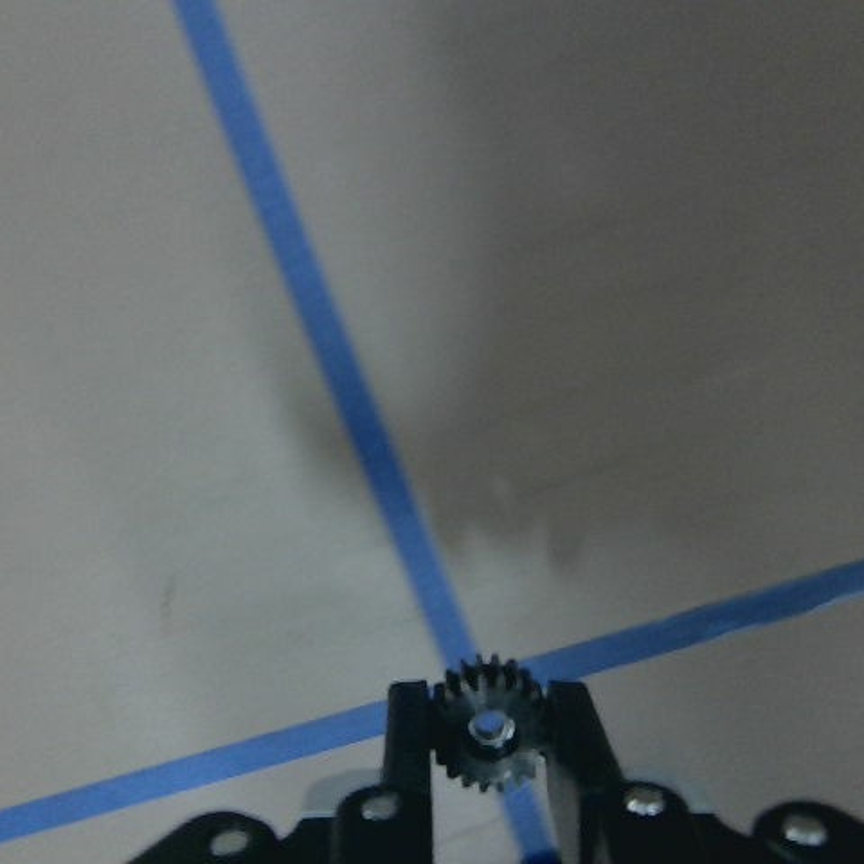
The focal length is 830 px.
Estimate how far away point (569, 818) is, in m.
0.110
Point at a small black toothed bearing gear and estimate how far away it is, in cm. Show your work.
Pixel: (486, 702)
Edges: (490, 659), (490, 785)
Apparent size = 785 - 659 = 126 px
Physical size ≈ 2.1 cm
Depth = focal length * physical size / apparent size = 830 * 2.1 / 126 = 13.8 cm
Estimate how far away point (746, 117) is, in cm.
19.8
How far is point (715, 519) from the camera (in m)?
0.215
